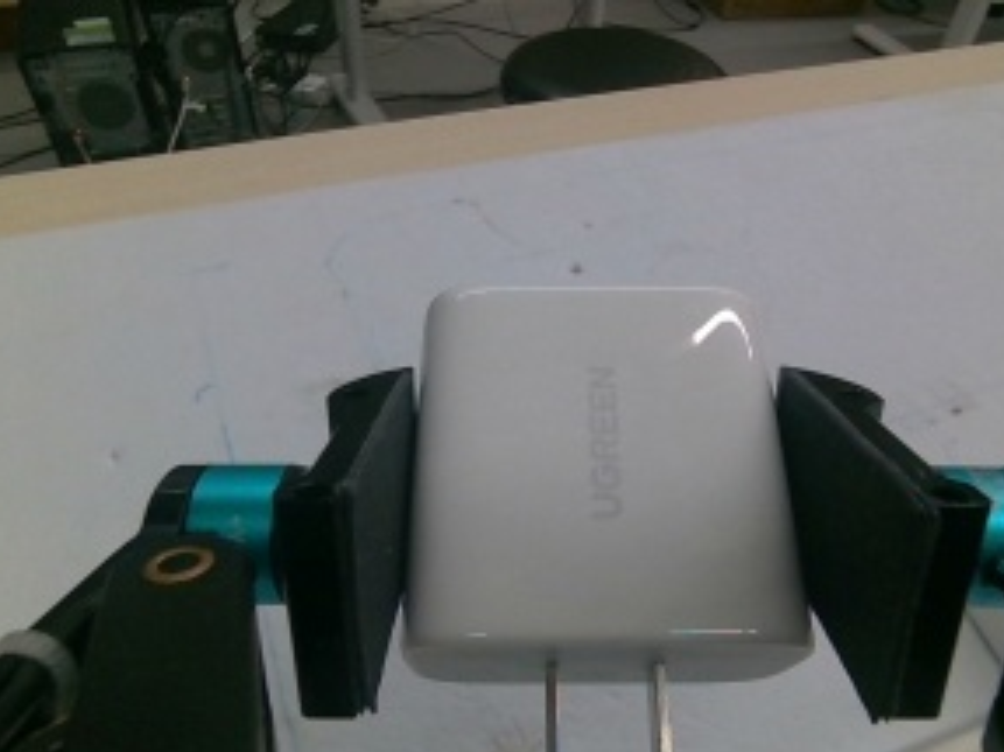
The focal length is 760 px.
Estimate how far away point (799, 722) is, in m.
0.188
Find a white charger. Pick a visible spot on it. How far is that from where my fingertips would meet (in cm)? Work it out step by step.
Where the fingertips would meet: at (593, 469), depth ~ 11.4 cm
White charger: at (603, 533), depth ~ 7.8 cm
Forward = object depth - fingertip depth = 7.8 - 11.4 = -3.6 cm
Right of the fingertips ~ -0.2 cm
Down from the fingertips ~ 0.4 cm
Total distance = sqrt(forward**2 + right**2 + down**2) = sqrt((-3.6)**2 + (-0.2)**2 + 0.4**2) = 3.6 cm
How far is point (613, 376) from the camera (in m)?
0.088
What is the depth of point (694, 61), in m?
1.035
